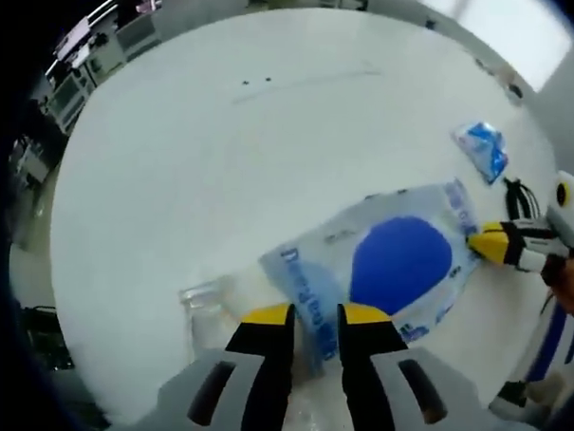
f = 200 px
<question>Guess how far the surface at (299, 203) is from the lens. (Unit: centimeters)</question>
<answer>Around 17.7 centimetres</answer>
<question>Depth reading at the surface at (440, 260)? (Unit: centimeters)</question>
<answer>Around 14.3 centimetres</answer>
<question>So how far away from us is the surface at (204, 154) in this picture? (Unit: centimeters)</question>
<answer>Around 19.9 centimetres</answer>
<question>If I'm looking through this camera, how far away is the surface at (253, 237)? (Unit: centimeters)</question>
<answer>Around 16.7 centimetres</answer>
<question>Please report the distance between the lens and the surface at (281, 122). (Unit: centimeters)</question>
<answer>Around 21.2 centimetres</answer>
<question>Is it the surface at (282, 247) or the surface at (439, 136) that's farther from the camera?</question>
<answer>The surface at (439, 136)</answer>
